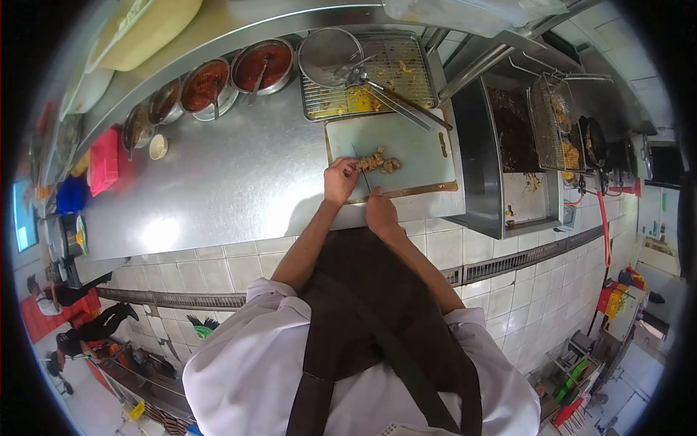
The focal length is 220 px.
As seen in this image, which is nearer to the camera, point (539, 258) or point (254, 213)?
point (254, 213)

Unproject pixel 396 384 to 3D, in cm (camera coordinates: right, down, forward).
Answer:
(4.2, 15.7, 17.9)

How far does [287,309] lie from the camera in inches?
9.01

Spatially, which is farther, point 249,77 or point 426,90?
point 426,90

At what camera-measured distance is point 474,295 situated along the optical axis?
163.6 centimetres

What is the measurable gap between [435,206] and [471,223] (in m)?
0.270

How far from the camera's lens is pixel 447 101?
22.61 inches

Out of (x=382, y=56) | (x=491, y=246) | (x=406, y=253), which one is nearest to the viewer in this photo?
(x=406, y=253)

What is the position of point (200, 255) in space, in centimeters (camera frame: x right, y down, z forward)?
(-129.4, 24.1, 155.6)

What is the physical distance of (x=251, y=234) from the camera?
0.642 metres

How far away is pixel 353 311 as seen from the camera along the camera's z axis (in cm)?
28.6

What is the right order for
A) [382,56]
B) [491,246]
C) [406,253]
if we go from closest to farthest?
[406,253], [382,56], [491,246]

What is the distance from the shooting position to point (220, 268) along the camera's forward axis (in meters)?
1.551

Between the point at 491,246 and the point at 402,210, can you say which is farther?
the point at 491,246

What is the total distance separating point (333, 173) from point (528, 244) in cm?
196.0

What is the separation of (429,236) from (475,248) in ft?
1.379

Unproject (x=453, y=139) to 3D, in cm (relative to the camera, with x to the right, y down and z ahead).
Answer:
(30.8, -26.8, 60.3)

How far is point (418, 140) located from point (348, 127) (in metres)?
0.208

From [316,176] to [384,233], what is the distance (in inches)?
10.06

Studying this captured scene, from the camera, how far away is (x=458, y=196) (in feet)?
2.093

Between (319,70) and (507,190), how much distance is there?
0.780 meters

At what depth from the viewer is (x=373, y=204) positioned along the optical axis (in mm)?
548

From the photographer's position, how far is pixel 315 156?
1.985 feet
